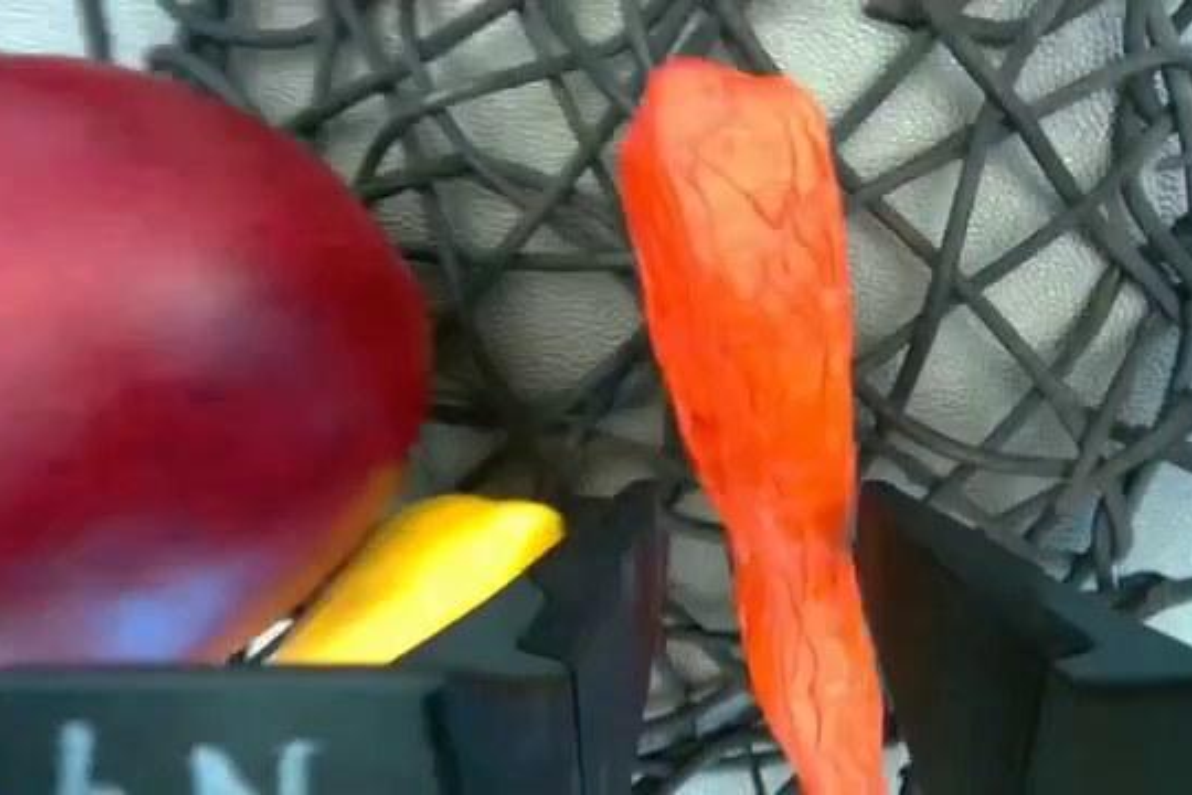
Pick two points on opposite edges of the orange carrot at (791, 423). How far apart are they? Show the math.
Actual size ≈ 2.6 cm
Edges: (684, 445), (853, 411)
Apparent size = √((853 − 684)² + (445 − 411)²) = 172 px
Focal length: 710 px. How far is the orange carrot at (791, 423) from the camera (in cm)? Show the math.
Distance from the camera = focal length × actual size / apparent size = 710 × 2.6 / 172 = 10.7 cm
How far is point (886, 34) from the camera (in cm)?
13.1
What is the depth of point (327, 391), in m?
0.088
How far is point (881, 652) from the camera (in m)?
0.090
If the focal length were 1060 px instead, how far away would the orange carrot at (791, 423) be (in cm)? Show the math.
Distance from the camera = focal length × actual size / apparent size = 1060 × 2.6 / 172 = 16.0 cm
